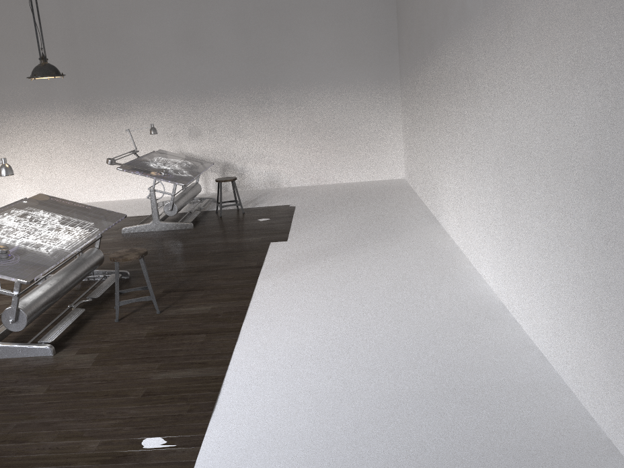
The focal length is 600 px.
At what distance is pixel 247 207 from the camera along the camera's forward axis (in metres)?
9.04

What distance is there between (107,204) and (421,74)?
5.80 m

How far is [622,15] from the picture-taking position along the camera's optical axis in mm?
2431

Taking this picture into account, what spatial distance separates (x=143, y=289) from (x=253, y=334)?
1.34 meters

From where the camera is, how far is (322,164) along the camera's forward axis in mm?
10349

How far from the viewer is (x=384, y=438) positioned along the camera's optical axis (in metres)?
3.09

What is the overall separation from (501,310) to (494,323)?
25cm

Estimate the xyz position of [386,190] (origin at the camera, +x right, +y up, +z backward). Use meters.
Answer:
(1.19, 0.69, -9.42)

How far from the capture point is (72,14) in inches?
386

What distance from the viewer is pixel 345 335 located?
14.2ft

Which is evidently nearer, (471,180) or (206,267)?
(471,180)

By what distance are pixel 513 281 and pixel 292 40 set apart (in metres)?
6.79

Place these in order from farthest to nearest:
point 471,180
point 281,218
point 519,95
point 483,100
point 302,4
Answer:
point 302,4
point 281,218
point 471,180
point 483,100
point 519,95

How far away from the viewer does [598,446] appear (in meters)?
2.90

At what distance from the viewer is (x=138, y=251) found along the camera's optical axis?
198 inches

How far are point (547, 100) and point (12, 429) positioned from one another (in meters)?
3.57

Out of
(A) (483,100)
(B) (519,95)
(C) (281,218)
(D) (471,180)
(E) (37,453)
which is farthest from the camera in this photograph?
(C) (281,218)

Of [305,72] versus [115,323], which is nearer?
[115,323]

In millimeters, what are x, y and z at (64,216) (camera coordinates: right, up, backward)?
(-2314, 167, -5533)

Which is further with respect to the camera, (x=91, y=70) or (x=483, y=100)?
(x=91, y=70)

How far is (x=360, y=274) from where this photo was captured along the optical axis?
5590 millimetres

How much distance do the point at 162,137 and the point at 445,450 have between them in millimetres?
8478

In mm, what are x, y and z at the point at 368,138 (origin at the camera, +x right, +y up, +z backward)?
(978, 1641, -10214)
